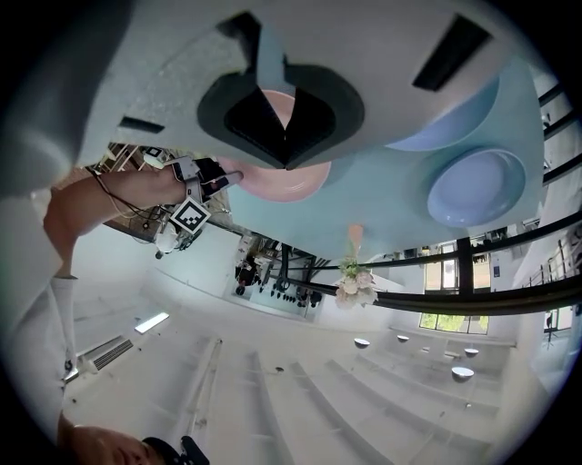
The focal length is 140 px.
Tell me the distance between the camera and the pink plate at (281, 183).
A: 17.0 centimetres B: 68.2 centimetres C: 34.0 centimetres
C
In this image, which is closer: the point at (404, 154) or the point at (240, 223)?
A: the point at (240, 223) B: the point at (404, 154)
B
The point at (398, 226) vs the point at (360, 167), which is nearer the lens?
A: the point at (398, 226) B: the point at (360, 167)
B
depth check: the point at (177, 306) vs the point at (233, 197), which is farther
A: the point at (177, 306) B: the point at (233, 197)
A
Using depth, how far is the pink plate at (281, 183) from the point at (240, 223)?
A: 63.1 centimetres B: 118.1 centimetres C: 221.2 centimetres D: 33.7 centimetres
A
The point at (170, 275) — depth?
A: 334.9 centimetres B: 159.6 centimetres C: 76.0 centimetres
A
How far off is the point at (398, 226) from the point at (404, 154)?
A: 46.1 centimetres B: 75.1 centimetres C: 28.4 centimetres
C
